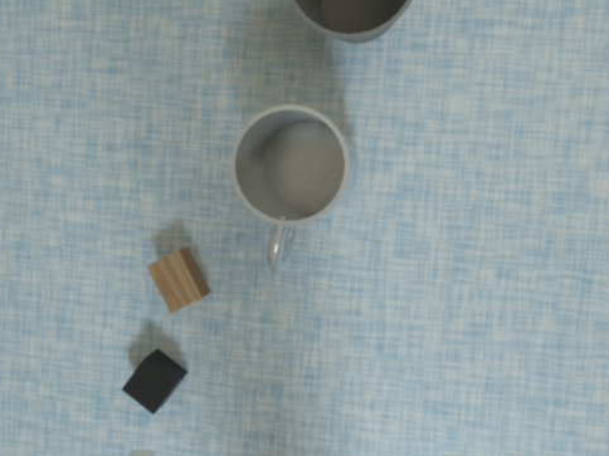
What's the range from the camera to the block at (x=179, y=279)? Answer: 0.52m
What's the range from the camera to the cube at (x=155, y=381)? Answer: 0.53m
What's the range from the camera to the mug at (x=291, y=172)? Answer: 0.53m
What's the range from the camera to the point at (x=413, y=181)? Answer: 0.52m
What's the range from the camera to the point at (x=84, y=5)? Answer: 0.54m
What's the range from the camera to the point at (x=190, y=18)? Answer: 0.53m
